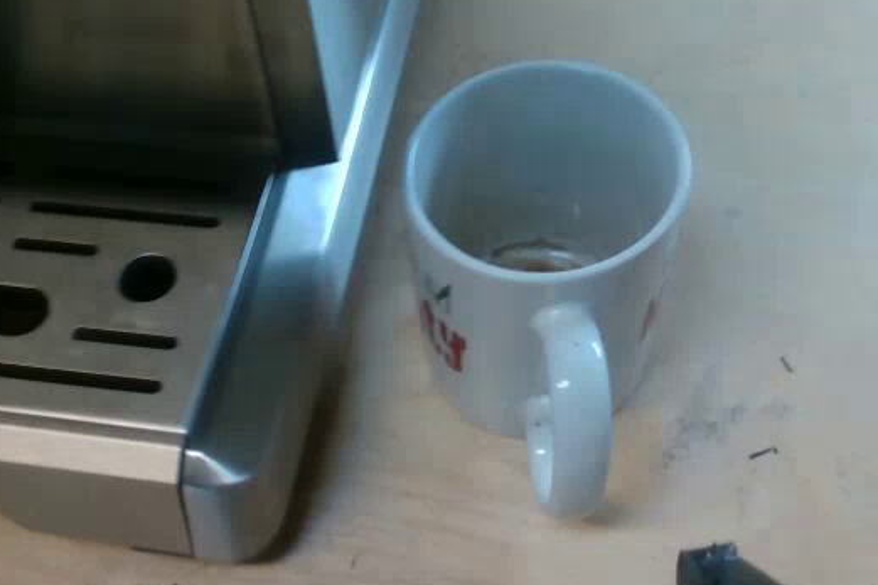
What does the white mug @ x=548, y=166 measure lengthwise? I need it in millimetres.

It comes to about 121 mm.

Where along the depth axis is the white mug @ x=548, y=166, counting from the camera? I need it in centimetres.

About 34.8 cm.

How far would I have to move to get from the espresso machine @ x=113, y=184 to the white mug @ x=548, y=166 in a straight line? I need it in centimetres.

Around 15.0 cm.

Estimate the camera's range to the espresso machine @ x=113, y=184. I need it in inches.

Roughly 14.1 in.

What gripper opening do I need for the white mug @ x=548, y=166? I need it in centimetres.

7.8 cm or so.

